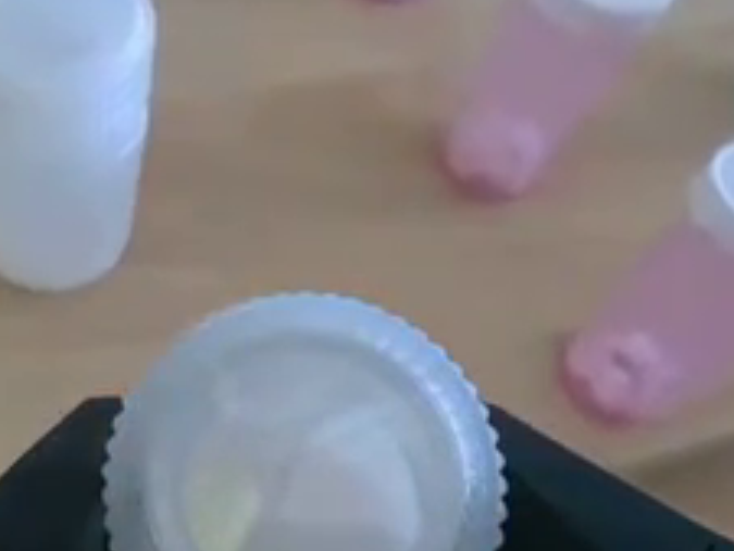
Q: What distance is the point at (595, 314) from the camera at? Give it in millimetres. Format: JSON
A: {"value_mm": 224}
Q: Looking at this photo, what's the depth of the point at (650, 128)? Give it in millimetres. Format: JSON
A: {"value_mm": 265}
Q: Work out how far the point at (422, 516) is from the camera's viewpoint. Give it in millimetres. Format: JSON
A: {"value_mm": 89}
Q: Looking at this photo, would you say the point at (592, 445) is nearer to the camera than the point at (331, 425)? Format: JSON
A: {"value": false}
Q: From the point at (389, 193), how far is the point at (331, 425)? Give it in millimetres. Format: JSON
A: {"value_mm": 149}
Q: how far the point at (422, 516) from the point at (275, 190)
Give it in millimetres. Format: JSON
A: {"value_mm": 145}
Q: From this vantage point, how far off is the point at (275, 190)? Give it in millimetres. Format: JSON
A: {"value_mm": 226}
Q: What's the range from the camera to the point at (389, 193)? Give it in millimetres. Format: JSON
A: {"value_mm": 234}
